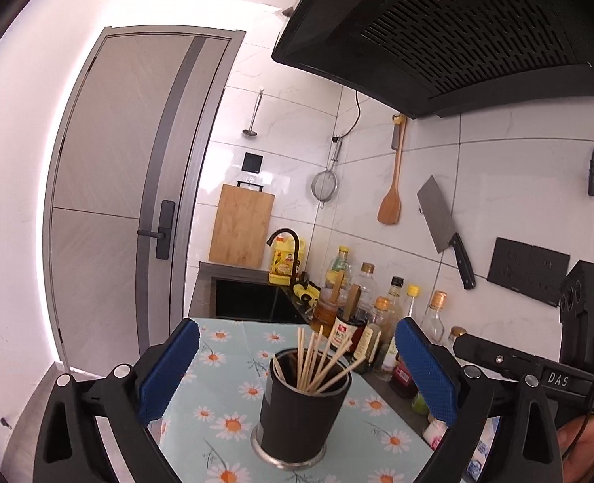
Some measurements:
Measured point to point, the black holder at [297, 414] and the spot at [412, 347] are 21.4 cm apart.
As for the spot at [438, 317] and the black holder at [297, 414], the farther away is the spot at [438, 317].
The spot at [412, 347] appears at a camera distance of 9.0 cm.
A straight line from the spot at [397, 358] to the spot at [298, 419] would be 36.0 cm long.
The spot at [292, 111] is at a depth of 111.6 cm.
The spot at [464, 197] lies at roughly 45.6 cm from the camera.
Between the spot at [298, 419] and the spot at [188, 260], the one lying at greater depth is the spot at [188, 260].
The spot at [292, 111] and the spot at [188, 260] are 90.3 cm apart.
